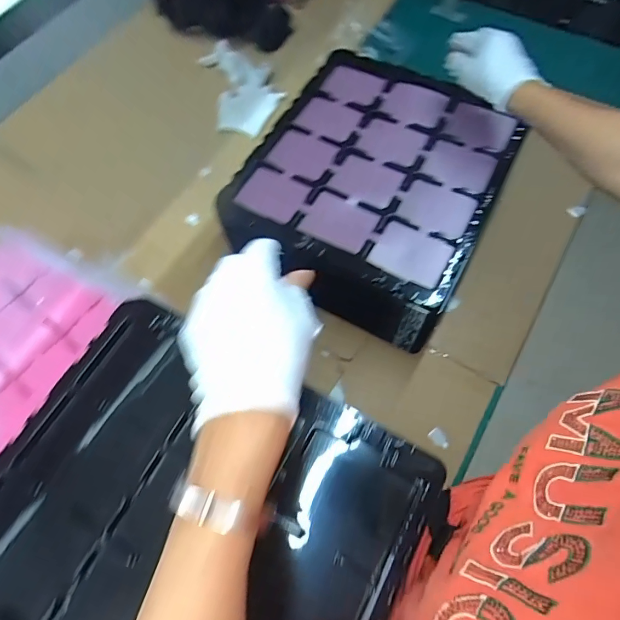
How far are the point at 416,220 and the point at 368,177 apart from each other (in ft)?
0.306

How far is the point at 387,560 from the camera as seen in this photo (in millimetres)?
328

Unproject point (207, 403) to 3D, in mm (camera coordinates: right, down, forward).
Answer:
(-62, 57, 263)

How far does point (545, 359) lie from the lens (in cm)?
65.0

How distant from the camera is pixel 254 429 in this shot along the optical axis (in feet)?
0.757

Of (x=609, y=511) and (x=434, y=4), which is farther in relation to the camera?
(x=434, y=4)

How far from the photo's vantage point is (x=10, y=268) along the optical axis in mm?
625

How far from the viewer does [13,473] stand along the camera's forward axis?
1.182 feet

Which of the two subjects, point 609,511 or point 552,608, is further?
point 609,511

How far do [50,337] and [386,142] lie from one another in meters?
0.545

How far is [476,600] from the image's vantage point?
20.8 centimetres

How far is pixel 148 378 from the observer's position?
0.412m

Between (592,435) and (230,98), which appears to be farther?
(230,98)

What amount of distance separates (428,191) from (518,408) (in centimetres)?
34.8

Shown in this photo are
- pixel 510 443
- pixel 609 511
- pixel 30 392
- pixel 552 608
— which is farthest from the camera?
pixel 510 443

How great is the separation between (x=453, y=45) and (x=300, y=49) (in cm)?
44.5

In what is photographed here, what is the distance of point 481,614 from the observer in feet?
0.654

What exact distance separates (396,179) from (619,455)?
0.443m

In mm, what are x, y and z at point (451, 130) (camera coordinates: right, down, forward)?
(201, -257, 614)

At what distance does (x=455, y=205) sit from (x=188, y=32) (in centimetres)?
69.9

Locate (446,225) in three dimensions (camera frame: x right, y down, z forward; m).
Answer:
(0.176, -0.109, 0.555)

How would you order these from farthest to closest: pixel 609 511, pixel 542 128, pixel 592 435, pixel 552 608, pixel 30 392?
pixel 30 392, pixel 542 128, pixel 592 435, pixel 609 511, pixel 552 608

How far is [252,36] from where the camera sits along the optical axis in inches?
35.81
